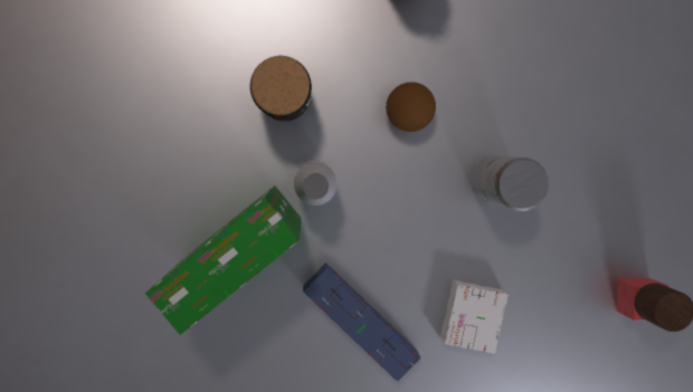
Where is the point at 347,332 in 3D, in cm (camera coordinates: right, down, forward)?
(0.0, 18.6, 83.1)

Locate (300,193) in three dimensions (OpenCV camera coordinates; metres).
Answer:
(-0.057, -0.003, 0.734)

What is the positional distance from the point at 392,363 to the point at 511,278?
20.9cm

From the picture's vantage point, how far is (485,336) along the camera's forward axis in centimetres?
85.3

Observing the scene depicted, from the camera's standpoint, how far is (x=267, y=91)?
2.283ft

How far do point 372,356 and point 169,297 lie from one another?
31.6 centimetres

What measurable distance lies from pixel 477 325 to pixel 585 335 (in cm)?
16.8

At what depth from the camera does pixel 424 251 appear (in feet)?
2.843

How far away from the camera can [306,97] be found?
711mm

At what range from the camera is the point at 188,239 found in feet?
2.767

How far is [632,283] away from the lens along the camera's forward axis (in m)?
0.859

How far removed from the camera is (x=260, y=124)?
837 millimetres

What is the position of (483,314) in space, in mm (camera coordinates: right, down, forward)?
(189, 164, 850)

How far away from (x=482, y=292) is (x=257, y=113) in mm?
398

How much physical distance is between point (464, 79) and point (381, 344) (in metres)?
0.384

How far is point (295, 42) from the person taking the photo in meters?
0.830

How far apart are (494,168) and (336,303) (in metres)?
0.275

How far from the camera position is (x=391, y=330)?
83.5 cm
